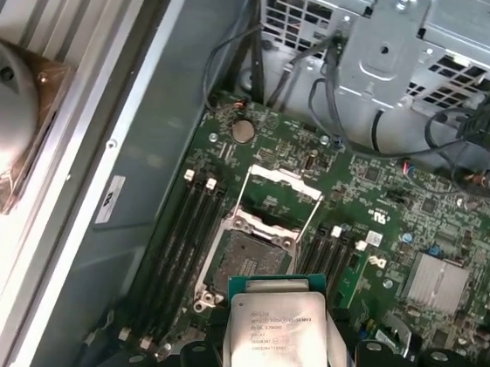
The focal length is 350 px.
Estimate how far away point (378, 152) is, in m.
0.312
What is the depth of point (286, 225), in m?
0.311
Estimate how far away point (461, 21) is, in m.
0.237
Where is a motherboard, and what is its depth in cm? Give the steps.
Position in the image: (271, 197)
Edge pixels: (165, 208), (482, 320)
Apparent size = √((482 - 165)² + (320 - 208)²) = 336 px
Physical size ≈ 30.1 cm
Depth = focal length · physical size / apparent size = 350 · 30.1 / 336 = 31.4 cm
